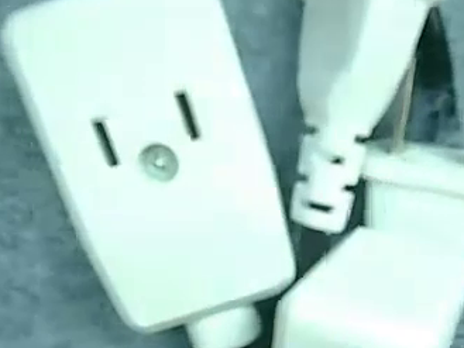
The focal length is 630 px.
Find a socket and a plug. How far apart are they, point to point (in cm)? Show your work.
Socket: pixel (153, 150), depth ≈ 8.8 cm
Plug: pixel (371, 326), depth ≈ 8.0 cm
Gap in the image plane ≈ 3.7 cm
Depth gap = 8.8 - 8.0 = 0.8 cm
Total distance = √(gap in the image plane² + depth gap²) = √(3.7² + 0.8²) = 3.8 cm
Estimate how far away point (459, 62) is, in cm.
10.4
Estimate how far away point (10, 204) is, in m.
0.108
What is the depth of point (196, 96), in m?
0.086
